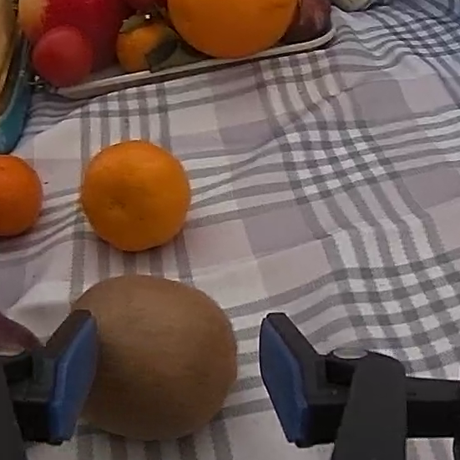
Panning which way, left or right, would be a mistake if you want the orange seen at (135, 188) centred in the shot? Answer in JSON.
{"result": "right"}
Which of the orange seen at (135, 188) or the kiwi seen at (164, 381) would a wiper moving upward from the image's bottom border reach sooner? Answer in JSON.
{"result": "the kiwi"}
